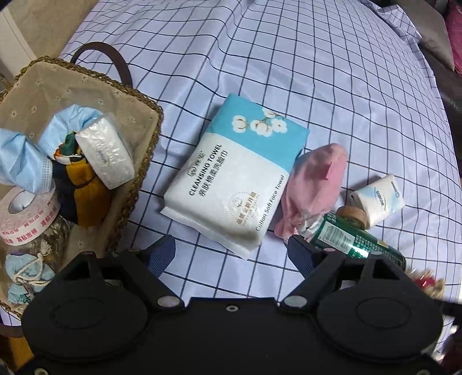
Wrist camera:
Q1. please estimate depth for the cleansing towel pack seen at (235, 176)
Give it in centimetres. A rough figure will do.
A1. Roughly 19 cm.

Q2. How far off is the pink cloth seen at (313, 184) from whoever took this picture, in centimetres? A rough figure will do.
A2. Roughly 19 cm.

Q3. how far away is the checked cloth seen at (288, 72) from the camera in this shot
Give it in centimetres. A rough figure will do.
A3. Roughly 27 cm.

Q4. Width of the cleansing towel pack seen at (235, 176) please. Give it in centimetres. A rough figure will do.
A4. Roughly 9 cm.

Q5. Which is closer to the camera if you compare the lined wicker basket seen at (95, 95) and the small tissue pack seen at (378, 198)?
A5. The lined wicker basket.

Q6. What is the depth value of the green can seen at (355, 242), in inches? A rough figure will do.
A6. Roughly 8 in.

